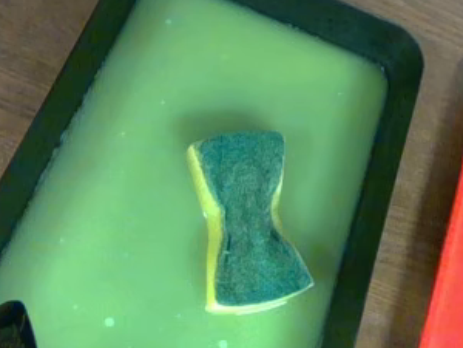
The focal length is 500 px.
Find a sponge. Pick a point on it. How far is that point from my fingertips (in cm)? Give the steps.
Where the fingertips would meet: pixel (278, 327), depth ≈ 9.5 cm
Sponge: pixel (256, 269), depth ≈ 26.0 cm
Ahead = object depth - fingertip depth = 26.0 - 9.5 = 16.5 cm
Right of the fingertips ≈ -1.3 cm
Down from the fingertips ≈ 2.8 cm
Straight-line distance = √(ahead² + right² + down²) = √(16.5² + (-1.3)² + 2.8²) = 16.8 cm
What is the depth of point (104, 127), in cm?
28.9
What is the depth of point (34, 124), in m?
0.248
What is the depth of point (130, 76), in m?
0.303
